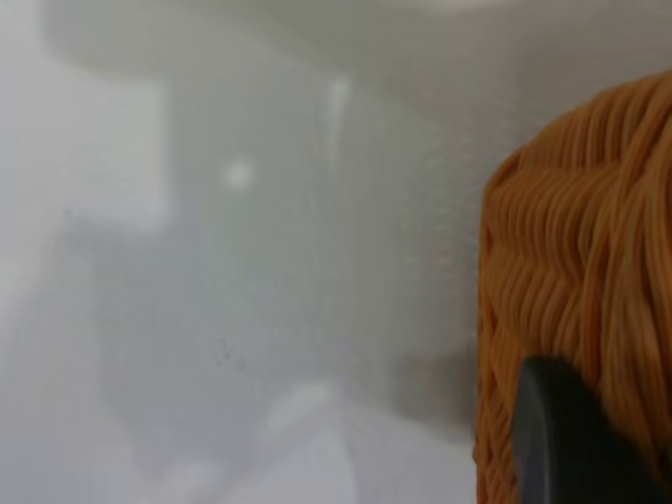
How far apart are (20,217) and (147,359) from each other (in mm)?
56

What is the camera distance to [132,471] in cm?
21.2

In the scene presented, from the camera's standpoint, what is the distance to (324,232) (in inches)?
8.23

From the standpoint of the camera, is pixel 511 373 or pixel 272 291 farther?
pixel 272 291

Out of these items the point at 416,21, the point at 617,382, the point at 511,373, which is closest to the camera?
the point at 617,382

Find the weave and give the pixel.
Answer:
(576, 263)

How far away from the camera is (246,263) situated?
20.5cm

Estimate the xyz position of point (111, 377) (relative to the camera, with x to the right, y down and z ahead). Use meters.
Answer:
(-0.073, 0.037, 0.203)

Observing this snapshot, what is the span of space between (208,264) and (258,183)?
0.030 m

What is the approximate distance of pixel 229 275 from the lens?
0.205 m

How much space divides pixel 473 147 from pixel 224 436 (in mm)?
127

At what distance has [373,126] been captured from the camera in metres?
0.205

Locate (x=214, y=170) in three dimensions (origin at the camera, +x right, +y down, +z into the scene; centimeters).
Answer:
(-3.9, -2.7, 19.7)

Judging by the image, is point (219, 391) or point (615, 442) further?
point (219, 391)

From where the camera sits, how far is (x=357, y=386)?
0.224 m

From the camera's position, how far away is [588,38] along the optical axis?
0.216 meters

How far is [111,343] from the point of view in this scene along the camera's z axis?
201 millimetres

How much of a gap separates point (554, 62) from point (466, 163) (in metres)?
0.044
